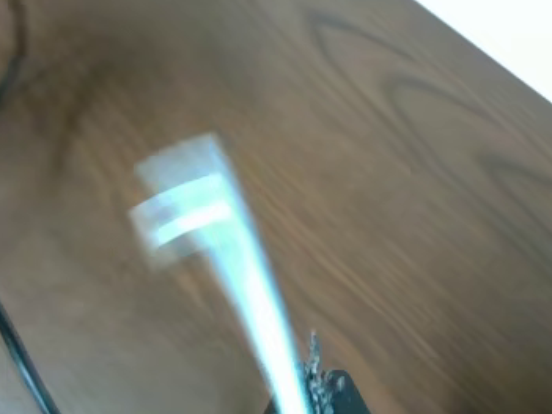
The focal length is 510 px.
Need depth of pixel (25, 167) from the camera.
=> Maybe 35 centimeters.
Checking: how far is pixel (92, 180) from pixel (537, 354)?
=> Just about 32 centimeters.
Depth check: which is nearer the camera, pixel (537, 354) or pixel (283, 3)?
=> Pixel (537, 354) is the nearer one.
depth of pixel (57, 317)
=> Close to 30 centimeters.
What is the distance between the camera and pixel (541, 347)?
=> It's about 33 centimeters away.
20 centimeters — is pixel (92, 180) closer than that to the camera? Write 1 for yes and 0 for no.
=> 0
